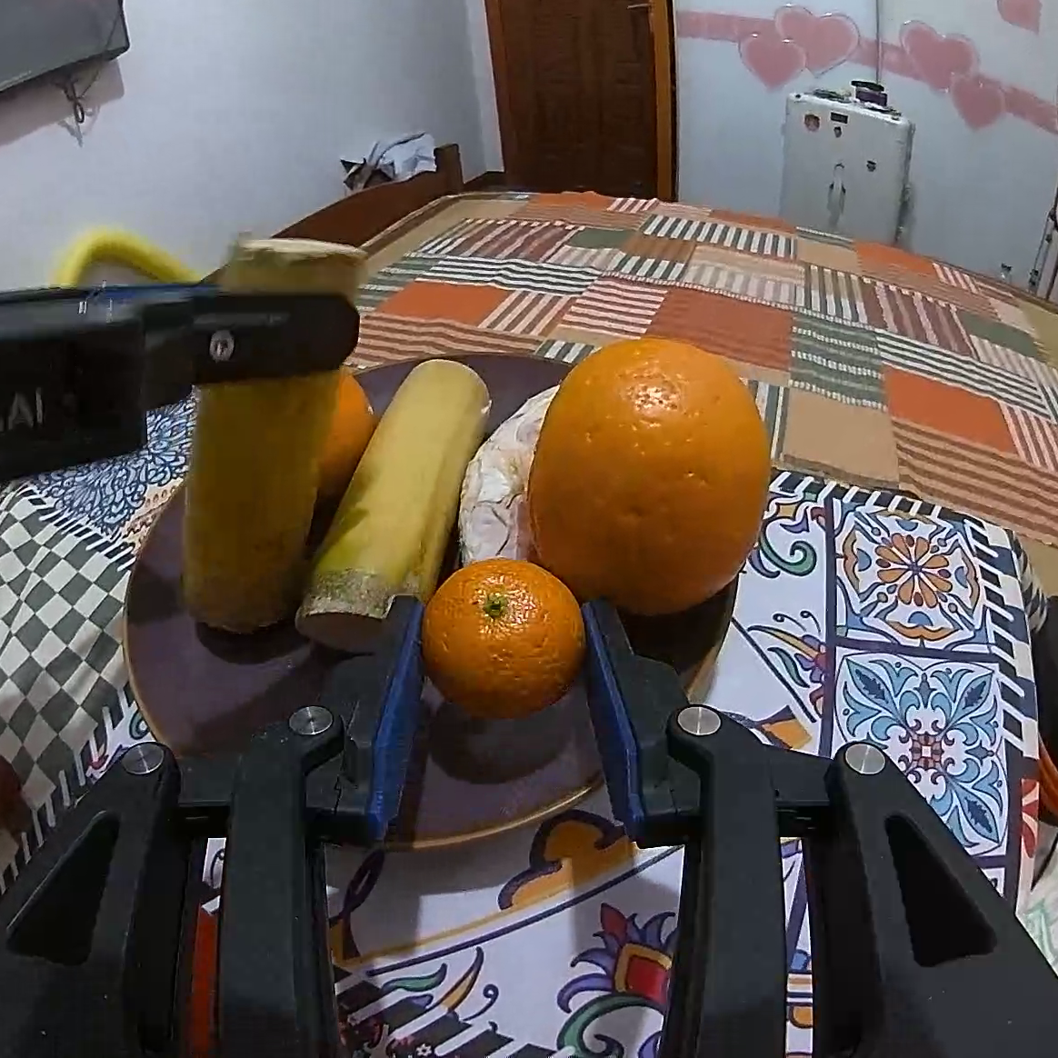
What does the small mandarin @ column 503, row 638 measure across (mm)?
31 millimeters.
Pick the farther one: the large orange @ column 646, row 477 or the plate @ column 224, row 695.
The plate.
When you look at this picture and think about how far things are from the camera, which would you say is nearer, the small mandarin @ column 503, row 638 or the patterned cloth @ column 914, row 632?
The small mandarin.
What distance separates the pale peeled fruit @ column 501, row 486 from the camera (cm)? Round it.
16 centimeters.
